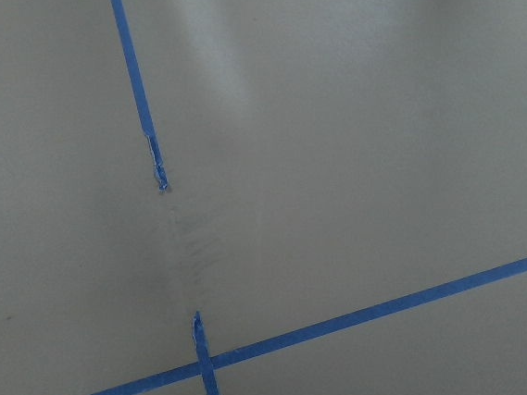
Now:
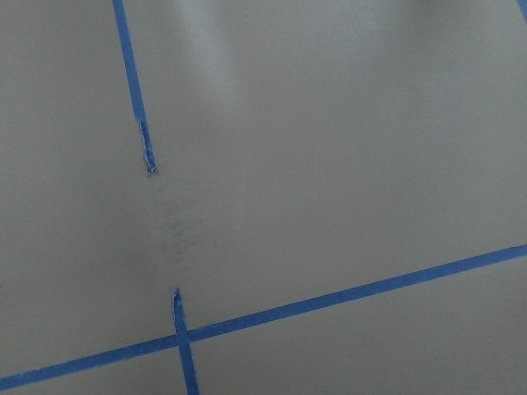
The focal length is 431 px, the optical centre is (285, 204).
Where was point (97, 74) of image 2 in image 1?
[101, 89]
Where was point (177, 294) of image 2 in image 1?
[197, 318]
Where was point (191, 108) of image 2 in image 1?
[201, 119]
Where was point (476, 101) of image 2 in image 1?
[503, 95]
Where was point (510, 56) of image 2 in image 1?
out of view
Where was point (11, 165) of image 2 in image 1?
[16, 189]
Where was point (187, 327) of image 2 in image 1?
[210, 354]
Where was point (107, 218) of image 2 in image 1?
[120, 240]
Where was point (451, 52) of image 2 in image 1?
[473, 45]
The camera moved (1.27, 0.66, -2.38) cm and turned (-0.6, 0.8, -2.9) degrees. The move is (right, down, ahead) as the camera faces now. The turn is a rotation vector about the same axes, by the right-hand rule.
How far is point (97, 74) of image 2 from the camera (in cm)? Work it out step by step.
Match in image 1: (101, 89)
Lens distortion: small
Without the rotation = (101, 89) rotated by (0.6, -0.8, 2.9) degrees = (100, 74)
Disparity in x = 100 - 97 = 3 px, too small to triangulate
Depth by eye ~ 41.4 cm
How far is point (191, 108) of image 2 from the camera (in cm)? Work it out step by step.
Match in image 1: (201, 119)
Lens distortion: small
Without the rotation = (201, 119) rotated by (0.6, -0.8, 2.9) degrees = (199, 110)
Disparity in x = 199 - 191 = 8 px, too small to triangulate
Depth by eye ~ 40.8 cm
